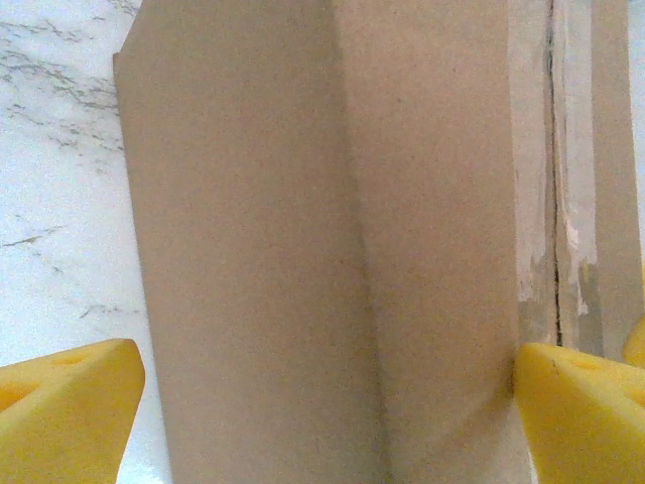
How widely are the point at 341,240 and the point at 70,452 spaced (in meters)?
0.06

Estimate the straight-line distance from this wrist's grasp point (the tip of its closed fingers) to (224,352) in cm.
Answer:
4.2

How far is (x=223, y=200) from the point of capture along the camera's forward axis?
0.11m

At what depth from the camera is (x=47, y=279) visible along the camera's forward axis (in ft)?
0.55

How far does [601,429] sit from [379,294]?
0.04 metres

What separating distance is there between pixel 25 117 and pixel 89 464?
152 mm

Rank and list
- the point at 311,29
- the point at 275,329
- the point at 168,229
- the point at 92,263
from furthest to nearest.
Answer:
the point at 92,263, the point at 168,229, the point at 275,329, the point at 311,29

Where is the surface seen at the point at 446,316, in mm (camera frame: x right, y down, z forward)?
(26, 16, 82)

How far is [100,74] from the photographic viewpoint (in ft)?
0.60

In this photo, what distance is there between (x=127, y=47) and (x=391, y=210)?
15.0cm

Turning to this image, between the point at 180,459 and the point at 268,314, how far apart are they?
0.414ft

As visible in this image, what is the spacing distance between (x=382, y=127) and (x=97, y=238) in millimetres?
159

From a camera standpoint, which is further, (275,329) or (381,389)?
(275,329)

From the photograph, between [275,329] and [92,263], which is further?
[92,263]

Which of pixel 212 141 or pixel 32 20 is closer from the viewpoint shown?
pixel 212 141

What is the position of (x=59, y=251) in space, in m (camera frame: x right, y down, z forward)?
(-0.115, 0.005, 0.172)

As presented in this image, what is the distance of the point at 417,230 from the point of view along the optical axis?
76 mm

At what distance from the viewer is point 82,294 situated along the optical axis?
176 millimetres

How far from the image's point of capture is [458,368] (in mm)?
83

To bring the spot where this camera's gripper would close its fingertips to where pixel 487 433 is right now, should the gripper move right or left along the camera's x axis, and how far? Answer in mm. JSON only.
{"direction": "right", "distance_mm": 37}

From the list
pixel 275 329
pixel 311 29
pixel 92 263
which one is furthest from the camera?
pixel 92 263

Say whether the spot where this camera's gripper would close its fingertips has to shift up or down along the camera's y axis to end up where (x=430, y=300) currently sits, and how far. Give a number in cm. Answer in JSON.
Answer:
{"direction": "up", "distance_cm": 1.8}

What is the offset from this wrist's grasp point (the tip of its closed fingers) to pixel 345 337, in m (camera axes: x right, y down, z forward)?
(0.004, -0.011, -0.019)

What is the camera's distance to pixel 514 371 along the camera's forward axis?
0.307 ft

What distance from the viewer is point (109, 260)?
183mm

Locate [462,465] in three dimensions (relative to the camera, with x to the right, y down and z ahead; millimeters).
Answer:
(31, 49, 85)

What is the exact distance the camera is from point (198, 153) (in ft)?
0.39
